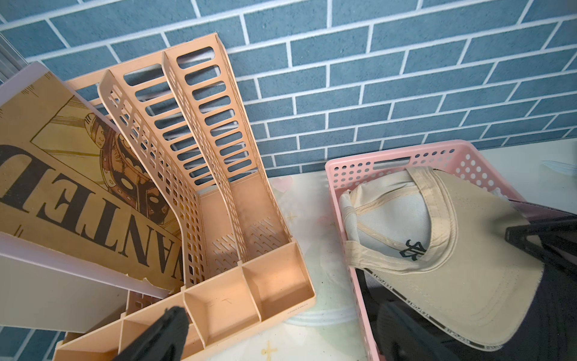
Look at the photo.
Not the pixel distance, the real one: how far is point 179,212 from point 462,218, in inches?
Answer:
16.7 inches
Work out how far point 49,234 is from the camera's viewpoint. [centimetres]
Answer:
17.5 centimetres
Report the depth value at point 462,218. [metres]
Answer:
0.271 metres
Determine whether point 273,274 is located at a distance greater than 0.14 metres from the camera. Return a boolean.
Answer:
True
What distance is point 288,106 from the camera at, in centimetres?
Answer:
37.7 centimetres
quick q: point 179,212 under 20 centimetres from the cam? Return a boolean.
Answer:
False
